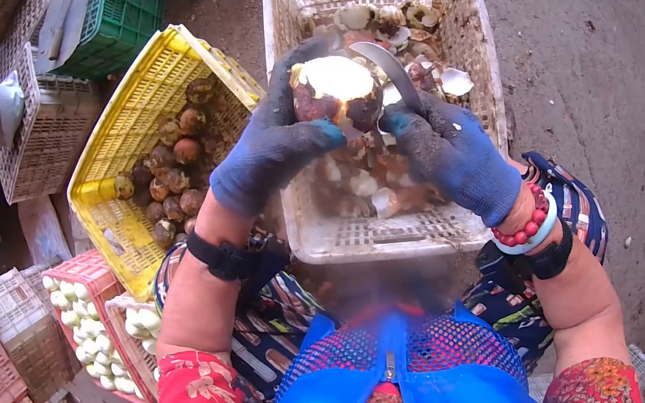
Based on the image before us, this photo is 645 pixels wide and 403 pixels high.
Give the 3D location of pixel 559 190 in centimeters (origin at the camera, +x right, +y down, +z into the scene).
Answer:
(31.2, -1.3, 29.0)

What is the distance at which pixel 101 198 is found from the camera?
639 mm

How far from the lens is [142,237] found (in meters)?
0.682

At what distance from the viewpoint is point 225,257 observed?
0.263 metres

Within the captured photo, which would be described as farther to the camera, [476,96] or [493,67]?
[476,96]

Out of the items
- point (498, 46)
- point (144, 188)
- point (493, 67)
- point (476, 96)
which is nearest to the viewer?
point (493, 67)

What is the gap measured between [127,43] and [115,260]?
1.830 ft

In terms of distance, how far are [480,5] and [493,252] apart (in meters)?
0.381

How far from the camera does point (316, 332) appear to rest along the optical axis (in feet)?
1.099

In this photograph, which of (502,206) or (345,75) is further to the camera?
(345,75)

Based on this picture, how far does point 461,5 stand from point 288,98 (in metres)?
0.423

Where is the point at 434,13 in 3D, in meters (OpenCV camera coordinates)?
(0.256, -0.436, 0.533)

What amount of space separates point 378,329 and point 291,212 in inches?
8.72

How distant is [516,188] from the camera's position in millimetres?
190

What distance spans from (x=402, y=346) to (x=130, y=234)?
715 millimetres

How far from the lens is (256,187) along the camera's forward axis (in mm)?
246

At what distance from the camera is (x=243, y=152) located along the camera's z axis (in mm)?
228

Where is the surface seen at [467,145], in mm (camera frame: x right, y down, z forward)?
(111, -43, 200)

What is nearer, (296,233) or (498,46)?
(296,233)

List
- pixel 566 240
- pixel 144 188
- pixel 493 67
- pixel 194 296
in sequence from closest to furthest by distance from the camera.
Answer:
pixel 566 240 < pixel 194 296 < pixel 493 67 < pixel 144 188

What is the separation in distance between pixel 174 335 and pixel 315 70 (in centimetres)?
29.2

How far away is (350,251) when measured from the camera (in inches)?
17.66

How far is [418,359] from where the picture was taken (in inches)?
8.98
